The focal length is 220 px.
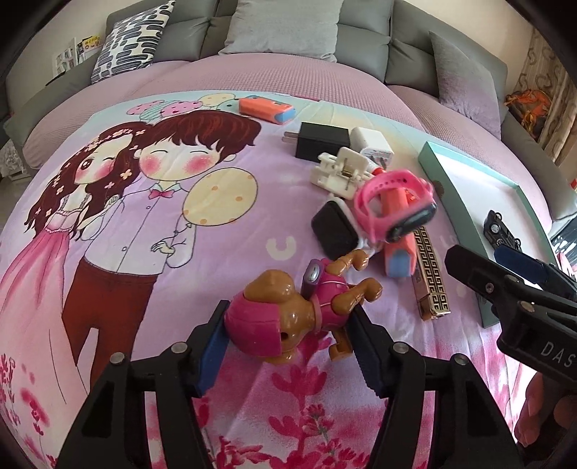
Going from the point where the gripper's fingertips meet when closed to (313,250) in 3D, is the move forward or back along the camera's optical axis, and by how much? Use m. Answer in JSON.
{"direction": "forward", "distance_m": 0.025}

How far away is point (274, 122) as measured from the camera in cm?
24.4

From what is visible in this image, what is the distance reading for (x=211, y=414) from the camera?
91 mm

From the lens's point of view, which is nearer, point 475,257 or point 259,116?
point 475,257

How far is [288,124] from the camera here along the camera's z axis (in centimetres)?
24.4

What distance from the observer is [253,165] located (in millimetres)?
194

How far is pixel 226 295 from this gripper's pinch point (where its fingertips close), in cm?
3.8

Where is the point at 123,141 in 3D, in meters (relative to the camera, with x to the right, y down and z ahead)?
(-0.203, -0.132, 0.195)

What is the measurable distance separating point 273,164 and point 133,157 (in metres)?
0.156

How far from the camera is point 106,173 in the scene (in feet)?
0.560

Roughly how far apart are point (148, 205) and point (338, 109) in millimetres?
298

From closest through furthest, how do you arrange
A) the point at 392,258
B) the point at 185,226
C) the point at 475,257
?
the point at 475,257
the point at 392,258
the point at 185,226

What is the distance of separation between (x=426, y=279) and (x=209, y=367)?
0.498ft

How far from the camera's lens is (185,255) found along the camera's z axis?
0.464 ft

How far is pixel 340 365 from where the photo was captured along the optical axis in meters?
0.115

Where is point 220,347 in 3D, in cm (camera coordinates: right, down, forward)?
(-3.0, 4.4, 8.9)

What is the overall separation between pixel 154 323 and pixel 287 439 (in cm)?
10.4

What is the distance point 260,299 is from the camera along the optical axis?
0.092 meters

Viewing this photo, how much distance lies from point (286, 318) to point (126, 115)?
380 mm

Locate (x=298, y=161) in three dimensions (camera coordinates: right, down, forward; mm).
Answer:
(11, -85, 204)

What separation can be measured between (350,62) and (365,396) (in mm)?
973

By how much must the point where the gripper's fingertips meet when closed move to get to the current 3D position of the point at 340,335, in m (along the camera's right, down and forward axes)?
(0.028, 0.010, -0.025)

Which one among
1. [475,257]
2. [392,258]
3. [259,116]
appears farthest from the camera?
[259,116]

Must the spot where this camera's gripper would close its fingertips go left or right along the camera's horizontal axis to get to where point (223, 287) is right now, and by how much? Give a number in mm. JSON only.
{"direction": "left", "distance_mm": 40}

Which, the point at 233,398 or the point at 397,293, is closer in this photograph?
the point at 233,398

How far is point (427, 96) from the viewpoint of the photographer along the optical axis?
56.9cm

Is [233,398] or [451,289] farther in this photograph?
[451,289]
